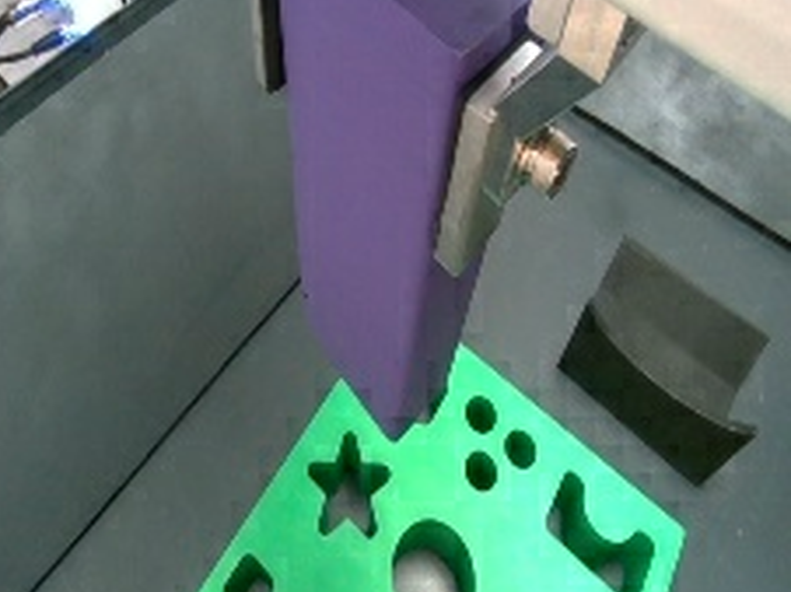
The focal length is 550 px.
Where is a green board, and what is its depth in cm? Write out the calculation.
Position in the image: (561, 572)
Edges: (250, 521), (670, 521)
Apparent size = 670 − 250 = 420 px
Real size ≈ 27.6 cm
Distance = focal length × real size / apparent size = 550 × 27.6 / 420 = 36.1 cm
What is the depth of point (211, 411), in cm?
45.2
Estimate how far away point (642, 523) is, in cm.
35.5
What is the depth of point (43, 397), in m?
0.390
